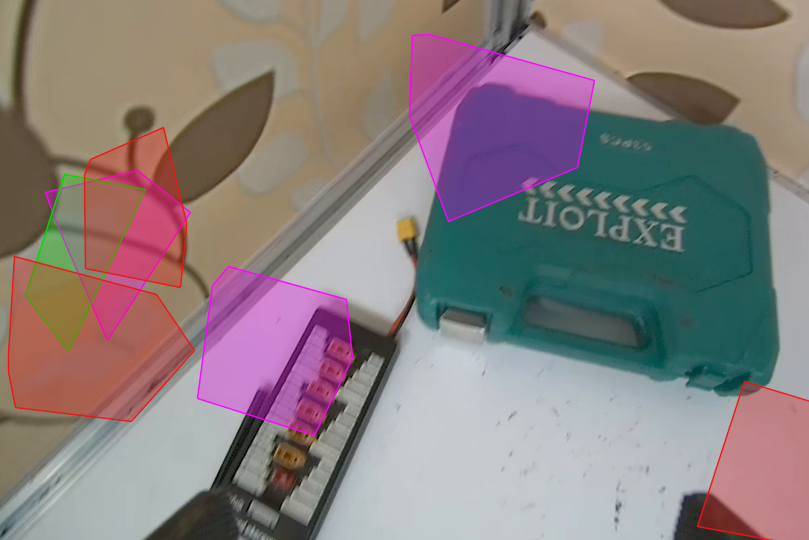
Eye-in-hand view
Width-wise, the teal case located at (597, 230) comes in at 24 centimeters.
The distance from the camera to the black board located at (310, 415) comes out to 31 centimeters.
